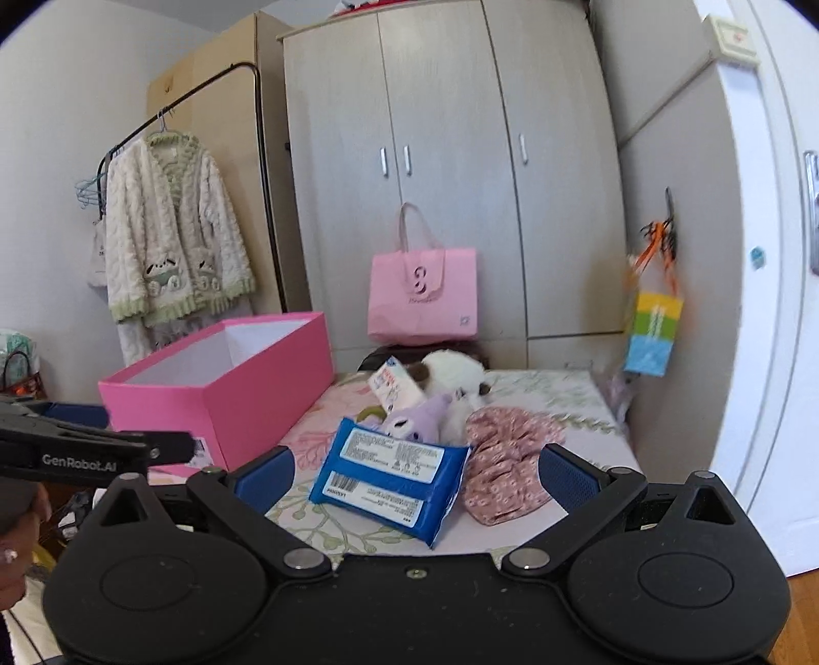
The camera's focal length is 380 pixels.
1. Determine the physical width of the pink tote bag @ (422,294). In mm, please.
Approximately 306 millimeters.
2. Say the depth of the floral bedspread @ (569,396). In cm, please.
The depth is 45.9 centimeters.
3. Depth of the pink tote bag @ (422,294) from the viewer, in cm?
About 104.9 centimeters.
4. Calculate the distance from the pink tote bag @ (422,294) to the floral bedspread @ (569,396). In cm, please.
About 65.9 centimeters apart.
